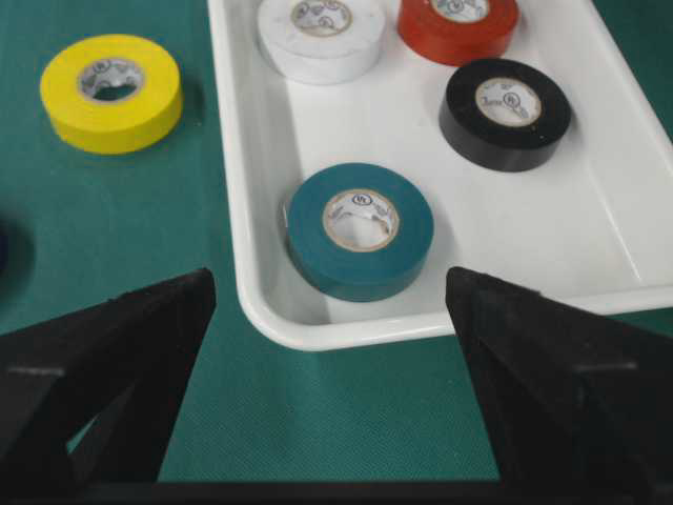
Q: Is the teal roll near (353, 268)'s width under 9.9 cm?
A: yep
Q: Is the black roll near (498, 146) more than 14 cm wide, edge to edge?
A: nope
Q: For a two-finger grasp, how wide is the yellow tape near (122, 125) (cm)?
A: 7.2 cm
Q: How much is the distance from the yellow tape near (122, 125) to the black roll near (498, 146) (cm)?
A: 19.9 cm
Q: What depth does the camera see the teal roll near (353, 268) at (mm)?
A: 317 mm
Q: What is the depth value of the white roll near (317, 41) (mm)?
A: 397 mm
